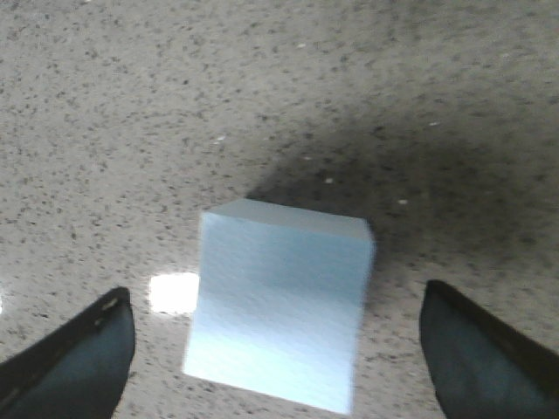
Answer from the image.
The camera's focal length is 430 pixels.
Of the surface at 357,286 and the surface at 445,316, which sits deeper in the scene? Answer: the surface at 357,286
Tell me the distance from the viewpoint to the surface at 77,205. Report lengths in millimeters. Answer: about 223 mm
Where along the depth axis is the surface at 369,175, counting from the camera (millimeters)? Answer: about 201 mm
